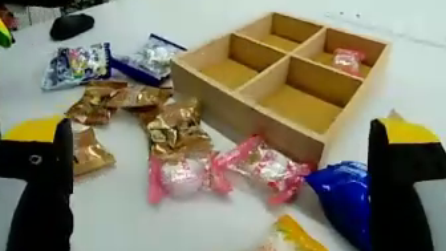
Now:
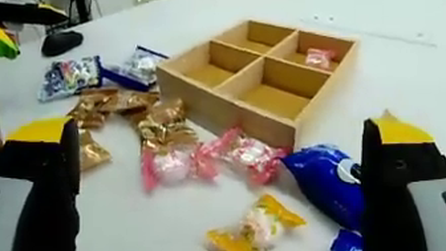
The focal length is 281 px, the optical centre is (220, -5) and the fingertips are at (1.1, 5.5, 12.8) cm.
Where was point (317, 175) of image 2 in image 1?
[345, 200]
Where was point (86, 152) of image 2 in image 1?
[88, 153]
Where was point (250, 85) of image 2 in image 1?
[273, 88]
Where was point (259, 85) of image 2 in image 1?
[283, 87]
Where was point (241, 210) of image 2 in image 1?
[257, 232]
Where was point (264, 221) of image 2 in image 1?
[283, 248]
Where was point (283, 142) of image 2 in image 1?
[308, 157]
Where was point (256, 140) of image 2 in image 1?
[279, 152]
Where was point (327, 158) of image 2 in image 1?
[358, 181]
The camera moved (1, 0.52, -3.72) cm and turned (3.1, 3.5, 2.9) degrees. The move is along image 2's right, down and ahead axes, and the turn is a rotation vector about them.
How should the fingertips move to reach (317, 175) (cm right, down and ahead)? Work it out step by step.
In image 1: (345, 200)
Lens distortion: too large to triangulate
Estimated depth ≈ 17.6 cm
Right of the camera ≈ 7.5 cm
Down from the camera ≈ 14.0 cm
From the fingertips = (right, down, depth) - fingertips = (7.5, 14.0, 17.6) - (1.1, 5.5, 12.8) = (6.4, 8.5, 4.8) cm
Between the fingers? no
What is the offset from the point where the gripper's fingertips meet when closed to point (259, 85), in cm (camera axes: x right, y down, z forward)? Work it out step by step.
In image 1: (283, 87)
Lens distortion: small
Without the rotation = (283, 87) rotated by (-3.1, -3.5, -2.9) degrees = (271, 100)
Shift in y = 100 - 85 = 15 px
Pixels from centre = 100 - (-5) = 105 px
Depth = (focal length · move down - pixels from centre · move ahead) / shift = (281 · 0.52 - 105 · (-3.72)) / 15 = (146.12 - (-390.6)) / 15 = 536.72 / 15 = 35.8 cm
Right of the camera ≈ 5.1 cm
Down from the camera ≈ 11.9 cm
From the fingertips = (right, down, depth) - fingertips = (5.1, 11.9, 35.8) - (1.1, 5.5, 12.8) = (4.0, 6.4, 23.0) cm
Between the fingers? no
